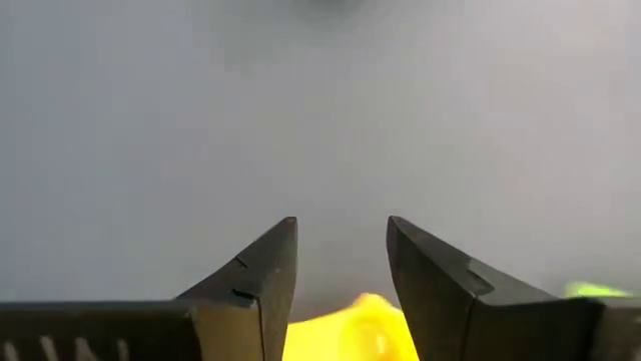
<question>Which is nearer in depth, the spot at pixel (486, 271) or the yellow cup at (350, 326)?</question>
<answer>The spot at pixel (486, 271)</answer>
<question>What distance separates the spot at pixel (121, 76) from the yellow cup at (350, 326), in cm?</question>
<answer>19.5 cm</answer>
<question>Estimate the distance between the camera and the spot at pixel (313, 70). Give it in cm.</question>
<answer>21.2 cm</answer>
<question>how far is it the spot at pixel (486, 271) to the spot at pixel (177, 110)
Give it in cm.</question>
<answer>18.6 cm</answer>
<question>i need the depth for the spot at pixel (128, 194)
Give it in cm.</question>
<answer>18.5 cm</answer>
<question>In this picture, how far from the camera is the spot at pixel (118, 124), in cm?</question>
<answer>19.2 cm</answer>
